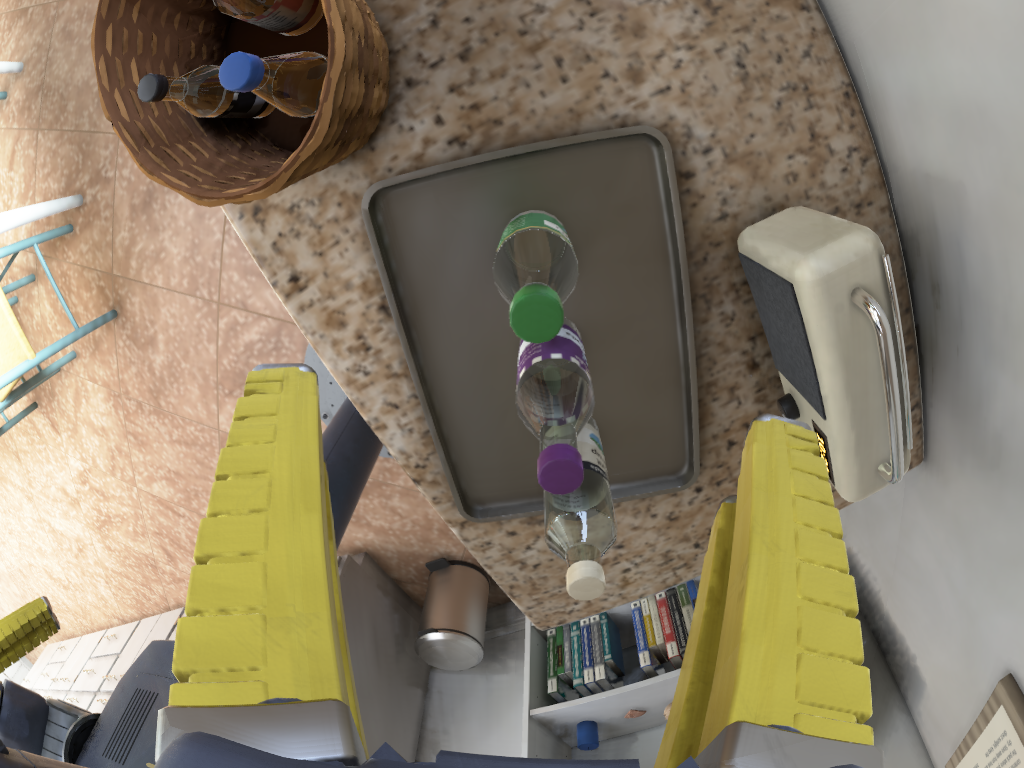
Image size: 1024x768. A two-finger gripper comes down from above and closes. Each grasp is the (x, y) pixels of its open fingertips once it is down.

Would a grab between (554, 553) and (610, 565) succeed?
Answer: Yes

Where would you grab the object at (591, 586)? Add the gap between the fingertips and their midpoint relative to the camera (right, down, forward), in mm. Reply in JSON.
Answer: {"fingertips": [[551, 561], [614, 554]], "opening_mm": 48, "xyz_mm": [54, 133, 368]}

